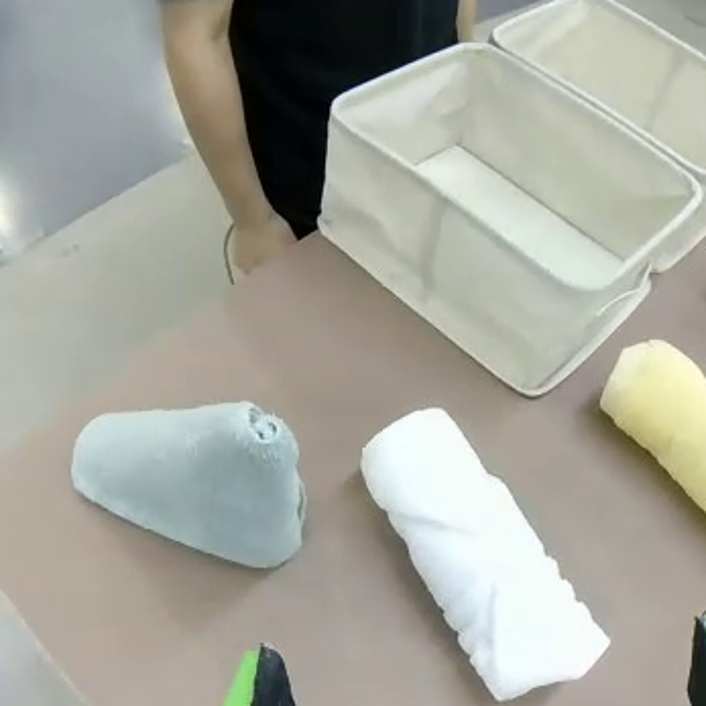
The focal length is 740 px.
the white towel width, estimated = 79 mm.
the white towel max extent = 209 mm.
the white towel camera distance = 465 mm.
